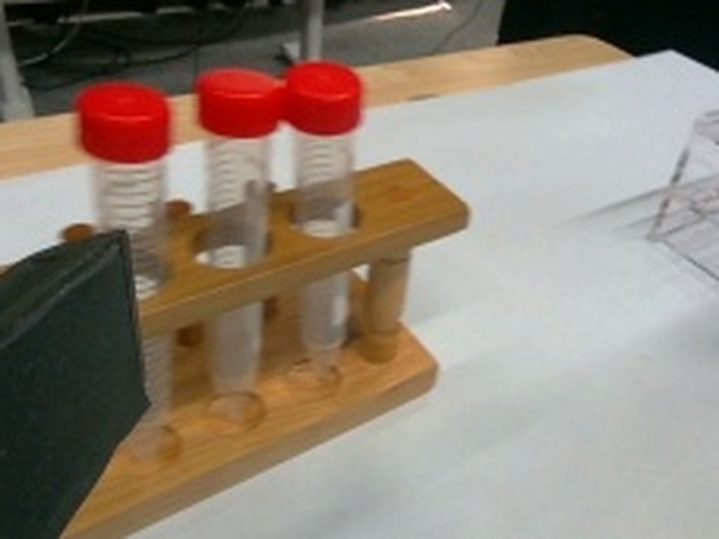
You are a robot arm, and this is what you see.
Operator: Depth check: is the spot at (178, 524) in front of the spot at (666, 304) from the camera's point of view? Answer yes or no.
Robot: Yes
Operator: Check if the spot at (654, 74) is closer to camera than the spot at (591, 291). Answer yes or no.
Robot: No
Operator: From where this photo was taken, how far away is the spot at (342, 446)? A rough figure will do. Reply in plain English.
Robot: From the viewpoint of this photo, the spot at (342, 446) is 248mm away.
